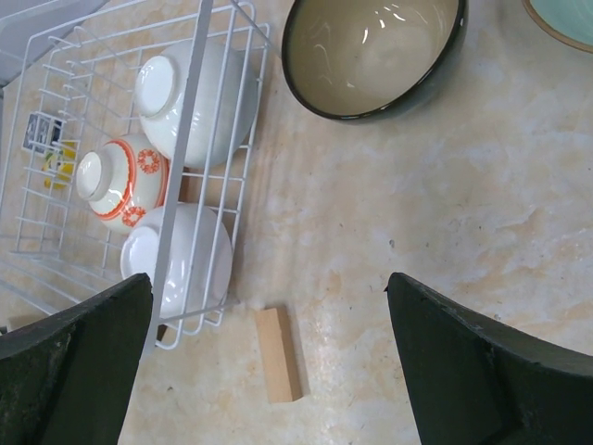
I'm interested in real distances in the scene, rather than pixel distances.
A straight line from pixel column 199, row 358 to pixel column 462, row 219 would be 10.9 inches long.
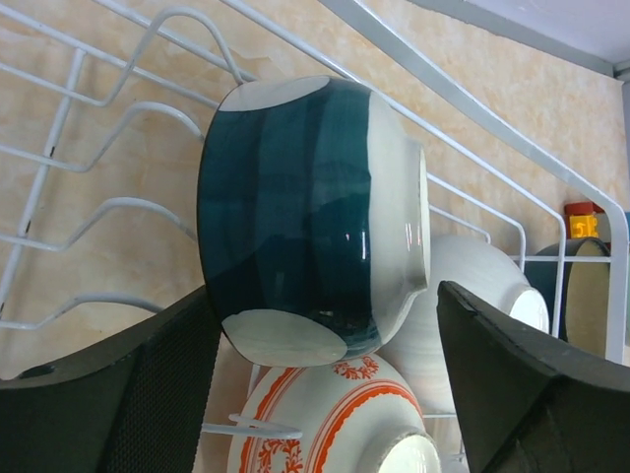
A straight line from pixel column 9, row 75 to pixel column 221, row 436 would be 7.6 inches long.
